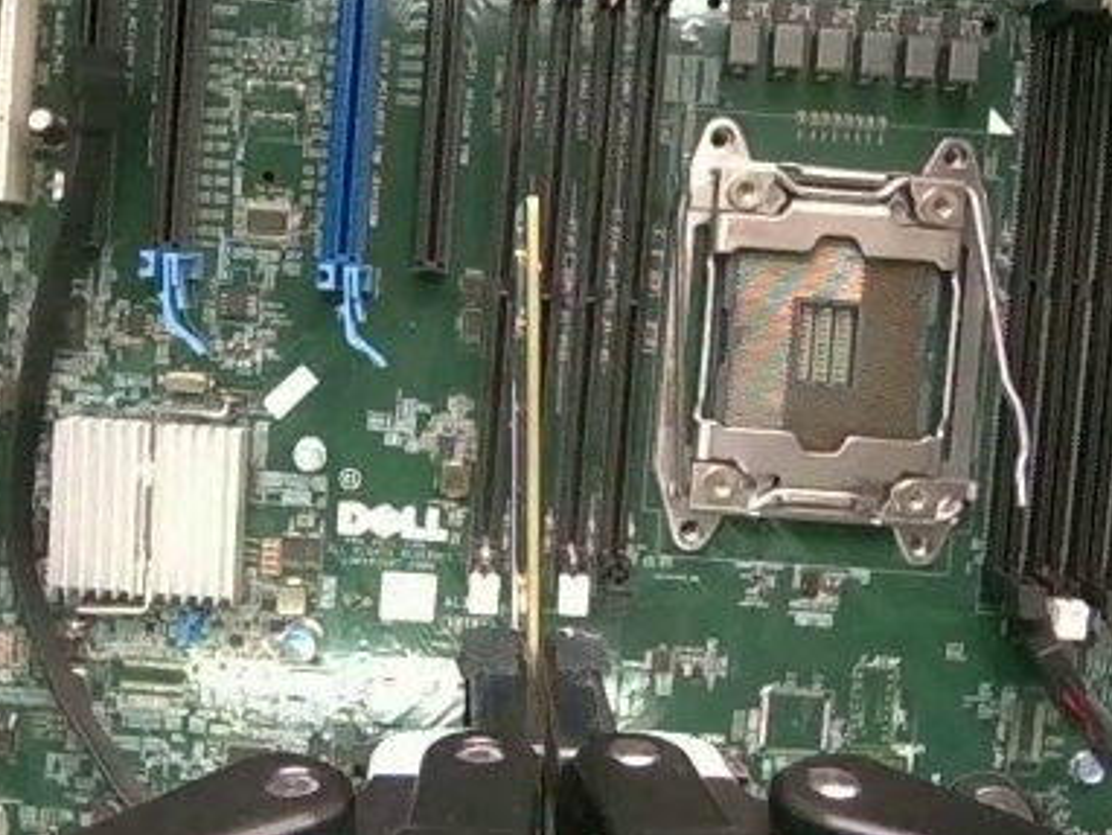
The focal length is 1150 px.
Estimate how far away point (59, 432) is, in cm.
26.9
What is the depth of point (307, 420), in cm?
27.7
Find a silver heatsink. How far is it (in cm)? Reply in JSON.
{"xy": [147, 504], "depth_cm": 27.0}
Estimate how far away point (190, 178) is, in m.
0.272
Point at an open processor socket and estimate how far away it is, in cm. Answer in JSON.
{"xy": [816, 333], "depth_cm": 27.4}
